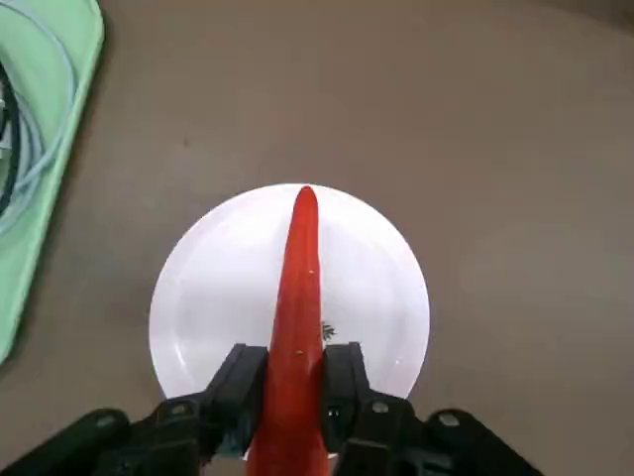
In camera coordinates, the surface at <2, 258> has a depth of 23.2cm.
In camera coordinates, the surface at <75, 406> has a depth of 24.0cm.
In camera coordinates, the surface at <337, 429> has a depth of 10.9cm.
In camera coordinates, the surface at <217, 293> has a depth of 25.0cm.
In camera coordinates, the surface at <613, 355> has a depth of 31.0cm.
